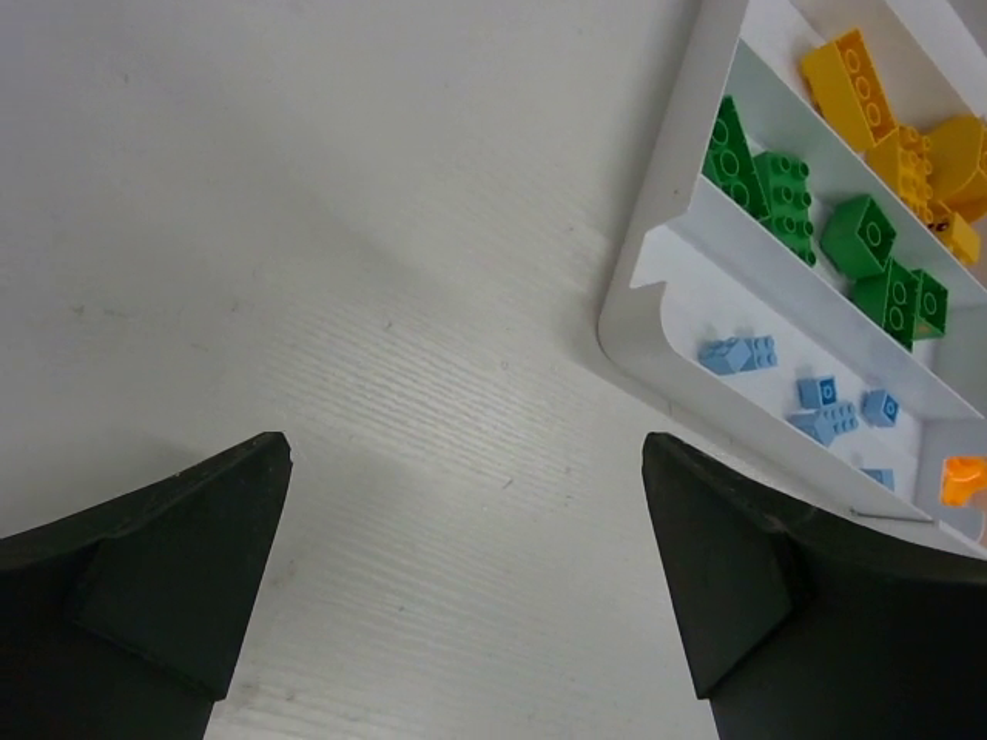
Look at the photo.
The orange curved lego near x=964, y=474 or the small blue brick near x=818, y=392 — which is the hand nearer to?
the small blue brick
